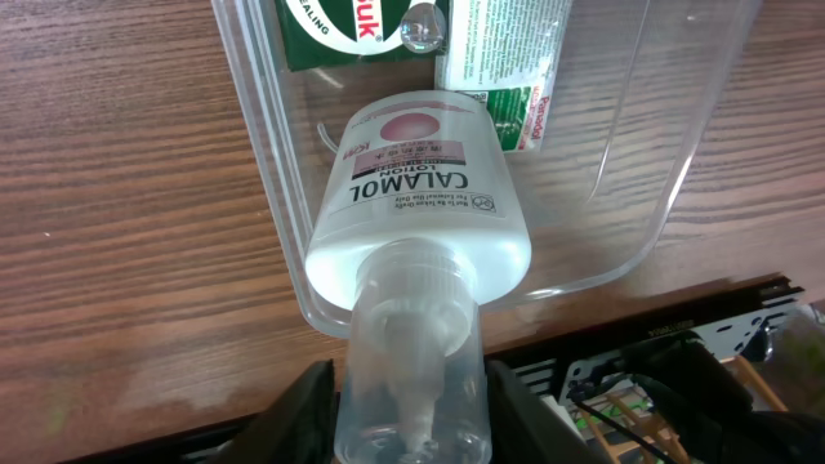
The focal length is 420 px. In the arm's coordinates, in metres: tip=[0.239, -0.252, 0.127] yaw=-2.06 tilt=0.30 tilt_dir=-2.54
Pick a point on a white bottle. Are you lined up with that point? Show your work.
White bottle: pixel (419, 251)
Where the gripper would land: (338, 147)
Error right in the picture ≈ 0.008 m
Error up in the picture ≈ 0.021 m (as if seen from straight overhead; perspective puts the point's pixel below the landing spot)
Picture right, in the arm's axes = (cos(yaw), sin(yaw)) = (cos(-2.06), sin(-2.06)) = (-0.470, -0.883)
Picture up, in the arm's axes = (-sin(yaw), cos(yaw)) = (0.883, -0.470)
Move = error right × picture right + error up × picture up = 0.008 × (-0.470, -0.883) + 0.021 × (0.883, -0.470) = (0.015, -0.017) m
New position = tip + move = (0.239, -0.252) + (0.015, -0.017) = (0.254, -0.269) m
Distance to move = √(0.015² + (-0.017)²) = 0.023 m
Lined up (within 0.02 m)? 0.023 ≥ 0.02, so no
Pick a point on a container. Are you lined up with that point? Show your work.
Container: pixel (651, 50)
Where the gripper would land: (338, 147)
Error right in the picture ≈ 0.168 m
Error up in the picture ≈ 0.040 m
Picture right, in the arm's axes = (cos(yaw), sin(yaw)) = (cos(-2.06), sin(-2.06)) = (-0.470, -0.883)
Picture up, in the arm's axes = (-sin(yaw), cos(yaw)) = (0.883, -0.470)
Move = error right × picture right + error up × picture up = 0.168 × (-0.470, -0.883) + 0.040 × (0.883, -0.470) = (-0.044, -0.167) m
New position = tip + move = (0.239, -0.252) + (-0.044, -0.167) = (0.195, -0.419) m
Distance to move = √((-0.044)² + (-0.167)²) = 0.173 m
Lined up (within 0.02 m)? 0.173 ≥ 0.02, so no
